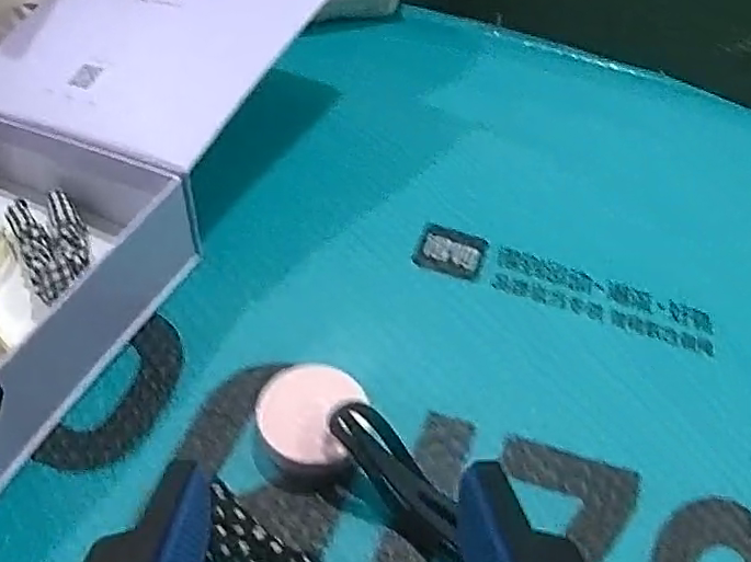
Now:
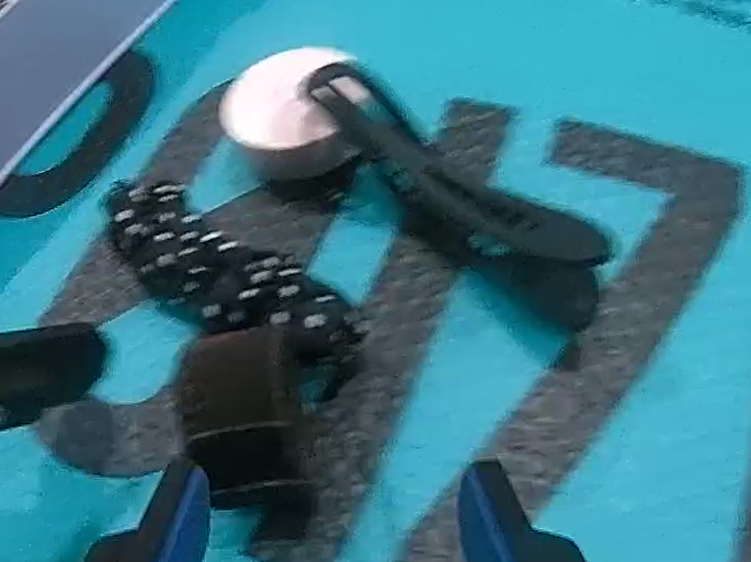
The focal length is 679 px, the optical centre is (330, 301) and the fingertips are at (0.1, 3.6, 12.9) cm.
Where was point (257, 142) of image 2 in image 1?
[288, 455]
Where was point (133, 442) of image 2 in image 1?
out of view
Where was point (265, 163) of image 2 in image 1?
[291, 468]
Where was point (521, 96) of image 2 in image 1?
[480, 413]
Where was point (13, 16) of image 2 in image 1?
[78, 296]
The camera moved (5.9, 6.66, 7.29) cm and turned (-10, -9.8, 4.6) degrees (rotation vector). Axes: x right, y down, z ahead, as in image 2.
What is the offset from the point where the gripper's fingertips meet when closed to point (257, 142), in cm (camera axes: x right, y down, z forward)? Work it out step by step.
Match in image 1: (288, 455)
Lens distortion: small
Corrected for the turn = (288, 455) rotated by (10, 9.8, -4.6) degrees = (412, 332)
Parallax in y = 332 − 142 = 190 px
Pixels from centre = 332 − 301 = 31 px
Depth = (focal length × move down − pixels from centre × move ahead) / parallax = (679 × 6.66 − 31 × 7.29) / 190 = (4522.14 − 225.99) / 190 = 4296.15 / 190 = 22.6 cm
Right of the camera = (x − centre x) × depth / focal length = (257 − 330) × 22.6 / 679 = -2.4 cm
Down from the camera = (y − centre y) × depth / focal length = (142 − 301) × 22.6 / 679 = -5.3 cm
From the fingertips = (right, down, depth) − fingertips = (-2.4, -5.3, 22.6) − (0.1, 3.6, 12.9) = (-2.5, -8.9, 9.7) cm
If I closed now, would that point be between the fingertips? no
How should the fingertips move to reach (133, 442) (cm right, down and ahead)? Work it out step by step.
Match in image 1: out of view, so can't triangulate
Depth by eye ≈ 19.2 cm
Right of the camera ≈ -5.8 cm
Down from the camera ≈ 4.2 cm
From the fingertips = (right, down, depth) − fingertips = (-5.8, 4.2, 19.2) − (0.1, 3.6, 12.9) = (-5.9, 0.6, 6.3) cm
If I closed now, would that point be between the fingertips? no
